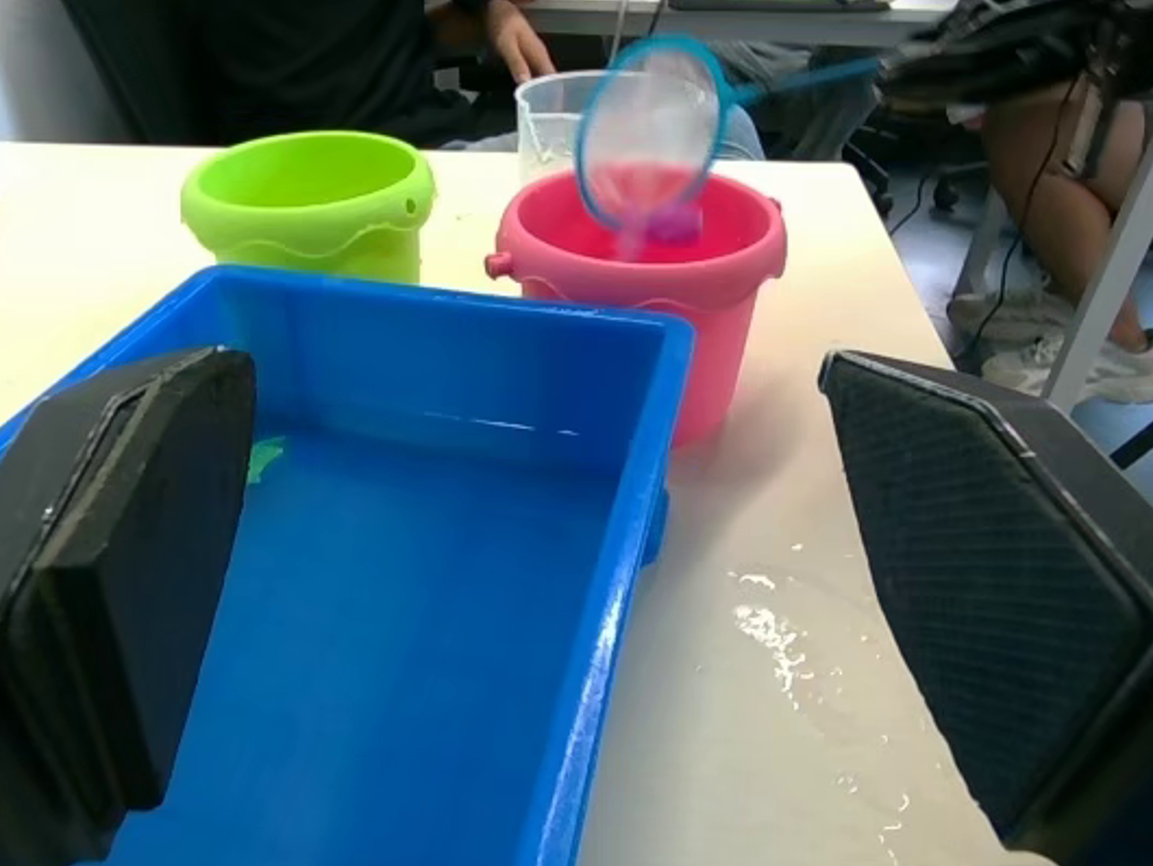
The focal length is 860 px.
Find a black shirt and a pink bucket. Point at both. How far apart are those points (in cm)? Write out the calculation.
Black shirt: pixel (366, 57), depth ≈ 104.7 cm
Pink bucket: pixel (703, 279), depth ≈ 30.3 cm
Gap across the image ≈ 45.9 cm
Depth gap = 104.7 - 30.3 = 74.4 cm
Straight-line distance = sqrt(gap across the image^2 + depth gap^2) = sqrt(45.9^2 + 74.4^2) = 87.4 cm
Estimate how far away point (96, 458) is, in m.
0.065
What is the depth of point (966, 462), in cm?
7.3
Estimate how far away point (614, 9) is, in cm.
109.1
